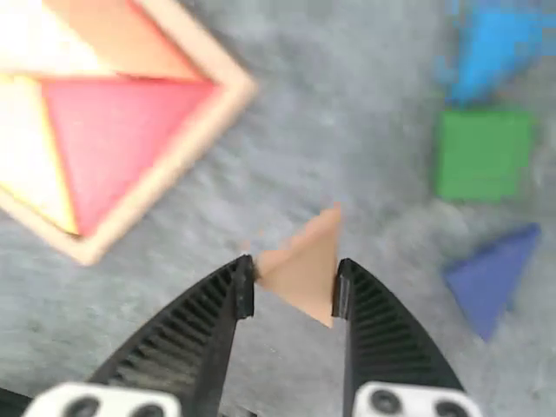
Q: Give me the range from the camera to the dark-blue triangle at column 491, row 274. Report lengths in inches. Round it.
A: 8 inches
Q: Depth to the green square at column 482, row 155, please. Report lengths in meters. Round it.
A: 0.16 meters
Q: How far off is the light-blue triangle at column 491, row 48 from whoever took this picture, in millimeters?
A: 148 millimeters
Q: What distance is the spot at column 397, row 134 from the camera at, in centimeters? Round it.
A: 17 centimeters
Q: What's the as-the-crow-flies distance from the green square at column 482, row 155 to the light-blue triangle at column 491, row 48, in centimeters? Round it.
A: 4 centimeters
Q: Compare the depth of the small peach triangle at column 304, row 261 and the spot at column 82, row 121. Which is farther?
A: the spot at column 82, row 121
